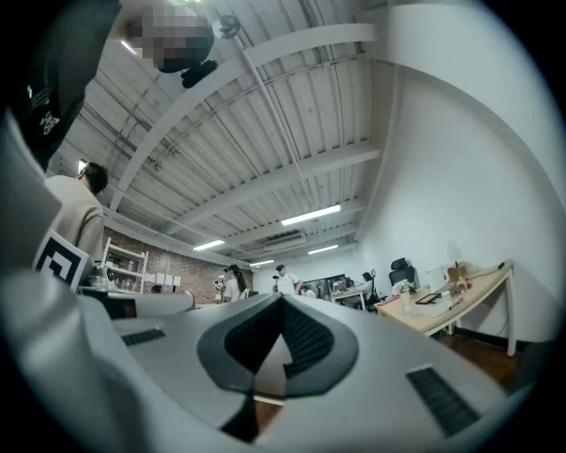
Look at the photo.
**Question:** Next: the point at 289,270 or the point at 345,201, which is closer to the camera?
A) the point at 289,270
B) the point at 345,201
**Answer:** B)

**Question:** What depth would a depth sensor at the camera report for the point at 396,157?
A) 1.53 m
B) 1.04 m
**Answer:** A)

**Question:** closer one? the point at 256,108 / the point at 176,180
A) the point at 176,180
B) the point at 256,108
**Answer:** B)

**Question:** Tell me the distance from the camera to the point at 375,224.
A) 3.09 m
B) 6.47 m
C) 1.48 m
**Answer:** A)

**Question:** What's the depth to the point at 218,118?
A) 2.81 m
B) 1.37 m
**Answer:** B)

